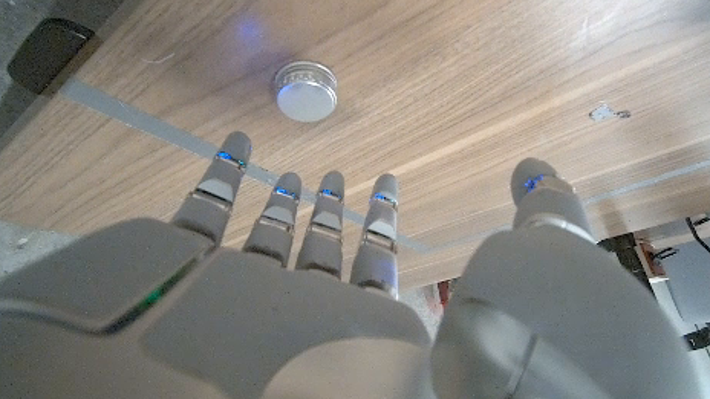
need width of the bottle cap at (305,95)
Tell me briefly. Something like 3.5 centimeters.
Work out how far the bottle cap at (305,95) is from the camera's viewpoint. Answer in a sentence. The bottle cap at (305,95) sits about 20.2 centimeters away.
